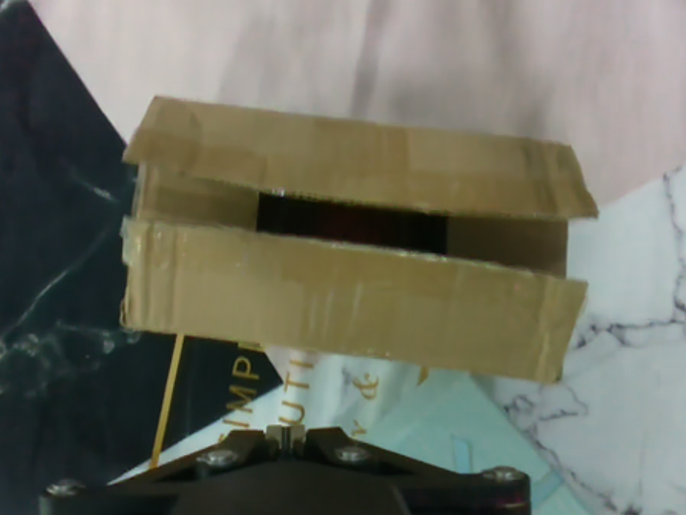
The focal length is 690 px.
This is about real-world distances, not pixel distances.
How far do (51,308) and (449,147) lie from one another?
0.952 feet

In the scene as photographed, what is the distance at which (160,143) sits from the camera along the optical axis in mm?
300

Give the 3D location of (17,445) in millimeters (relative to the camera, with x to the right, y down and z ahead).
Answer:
(-217, 125, 452)

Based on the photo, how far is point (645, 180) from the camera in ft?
1.583

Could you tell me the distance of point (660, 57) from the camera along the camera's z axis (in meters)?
0.485

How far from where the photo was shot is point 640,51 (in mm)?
484

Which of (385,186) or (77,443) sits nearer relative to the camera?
(385,186)

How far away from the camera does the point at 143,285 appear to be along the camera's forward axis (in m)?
0.322

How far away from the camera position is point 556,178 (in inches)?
12.62

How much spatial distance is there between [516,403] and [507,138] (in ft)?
0.690

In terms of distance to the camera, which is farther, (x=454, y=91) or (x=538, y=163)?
(x=454, y=91)

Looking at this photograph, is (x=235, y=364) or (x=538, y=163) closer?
(x=538, y=163)

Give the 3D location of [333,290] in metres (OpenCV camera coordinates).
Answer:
(-0.005, 0.016, 0.326)

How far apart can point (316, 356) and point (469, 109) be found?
0.197 meters

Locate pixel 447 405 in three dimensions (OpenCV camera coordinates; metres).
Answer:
(0.069, 0.097, 0.463)

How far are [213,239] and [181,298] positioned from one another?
1.24 inches

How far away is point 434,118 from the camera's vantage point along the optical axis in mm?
475

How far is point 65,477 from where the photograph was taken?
454mm

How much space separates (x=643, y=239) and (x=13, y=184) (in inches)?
16.82

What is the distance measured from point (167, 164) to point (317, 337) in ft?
0.358

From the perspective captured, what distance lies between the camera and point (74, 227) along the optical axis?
0.458 m
